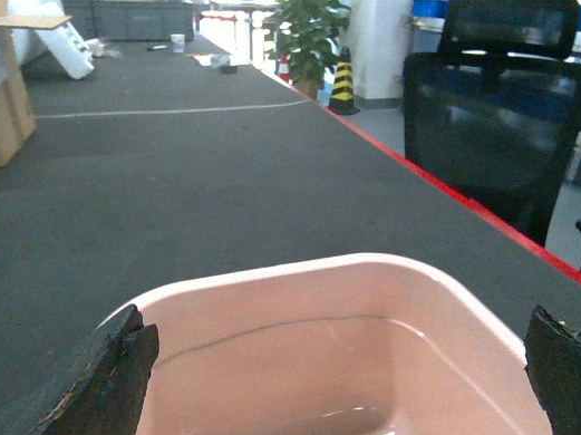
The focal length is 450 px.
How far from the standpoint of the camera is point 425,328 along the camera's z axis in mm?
314

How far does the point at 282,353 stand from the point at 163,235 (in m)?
0.381

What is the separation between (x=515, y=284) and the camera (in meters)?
0.572

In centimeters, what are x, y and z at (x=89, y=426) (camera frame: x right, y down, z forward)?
(-3.4, 3.5, 7.6)

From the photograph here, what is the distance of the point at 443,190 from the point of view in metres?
0.839

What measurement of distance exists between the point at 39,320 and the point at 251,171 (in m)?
0.488

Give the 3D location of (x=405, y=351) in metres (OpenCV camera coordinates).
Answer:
(0.085, 0.100, 0.333)

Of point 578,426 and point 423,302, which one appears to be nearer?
point 578,426

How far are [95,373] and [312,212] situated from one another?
666 millimetres

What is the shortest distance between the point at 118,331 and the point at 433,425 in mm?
299

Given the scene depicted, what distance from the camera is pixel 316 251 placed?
62.7 centimetres

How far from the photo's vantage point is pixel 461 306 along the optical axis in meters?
0.285

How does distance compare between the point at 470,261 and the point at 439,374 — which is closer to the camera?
the point at 439,374

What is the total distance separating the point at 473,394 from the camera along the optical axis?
0.916 ft

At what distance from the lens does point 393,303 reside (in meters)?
0.328

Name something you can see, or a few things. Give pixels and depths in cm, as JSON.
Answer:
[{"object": "box", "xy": [300, 271], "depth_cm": 30.1}]

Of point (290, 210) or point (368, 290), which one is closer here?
point (368, 290)

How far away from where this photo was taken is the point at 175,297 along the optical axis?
27.9 cm
